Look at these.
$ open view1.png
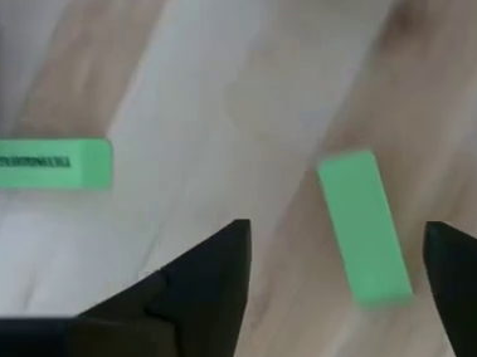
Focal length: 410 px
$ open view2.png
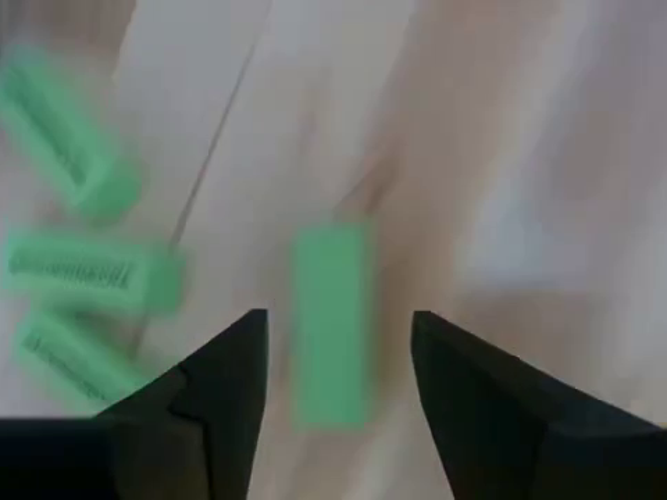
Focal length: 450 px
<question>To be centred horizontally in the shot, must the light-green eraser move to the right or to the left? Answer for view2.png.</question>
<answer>right</answer>
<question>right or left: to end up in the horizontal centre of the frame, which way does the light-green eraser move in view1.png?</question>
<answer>left</answer>
